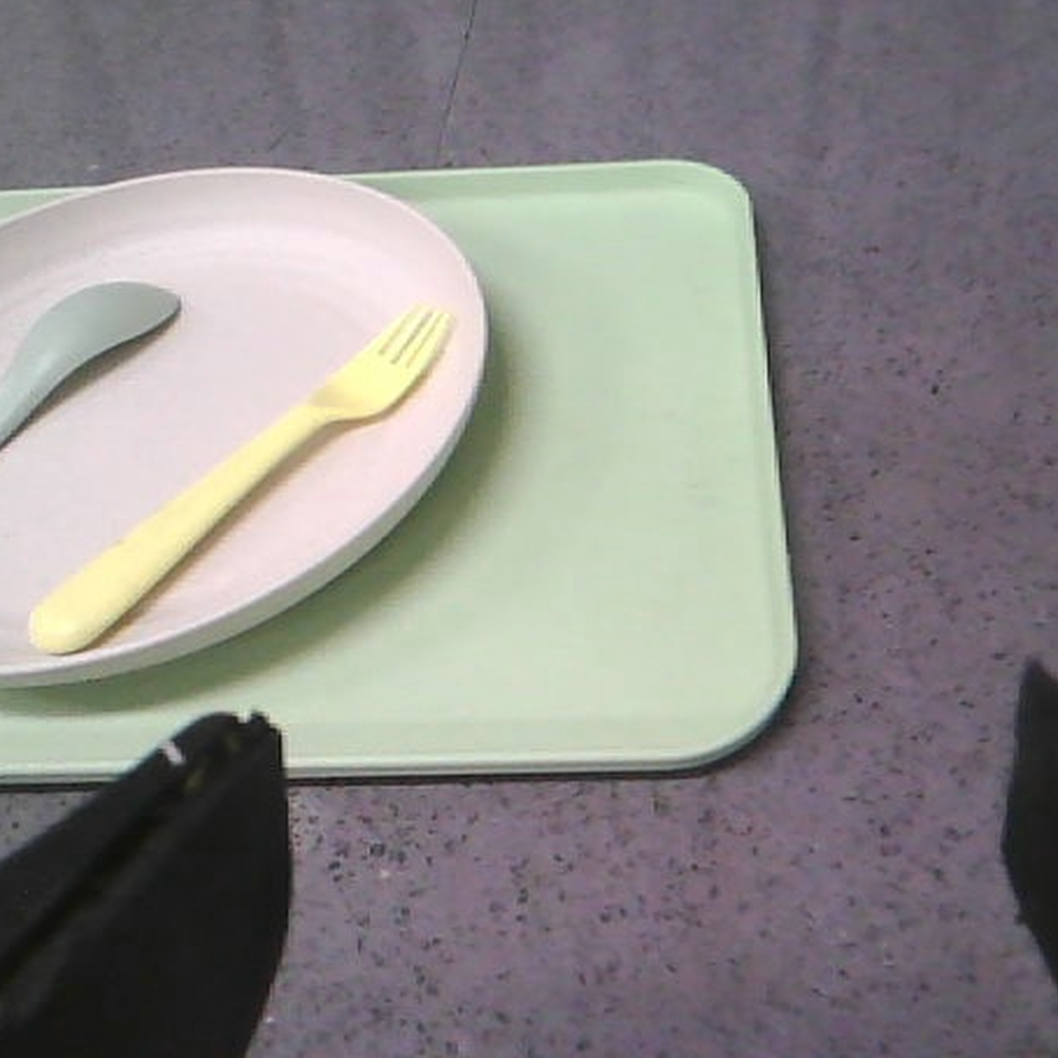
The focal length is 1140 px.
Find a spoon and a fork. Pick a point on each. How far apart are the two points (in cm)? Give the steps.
Spoon: pixel (94, 319), depth ≈ 39.8 cm
Fork: pixel (94, 598), depth ≈ 32.1 cm
Difference across the image ≈ 9.5 cm
Depth difference = 39.8 − 32.1 = 7.7 cm
Distance = √(difference across the image² + depth difference²) = √(9.5² + 7.7²) = 12.2 cm
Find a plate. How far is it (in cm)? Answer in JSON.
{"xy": [289, 266], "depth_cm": 42.8}
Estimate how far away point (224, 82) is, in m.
0.554
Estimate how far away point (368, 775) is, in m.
0.289
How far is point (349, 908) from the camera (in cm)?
26.7
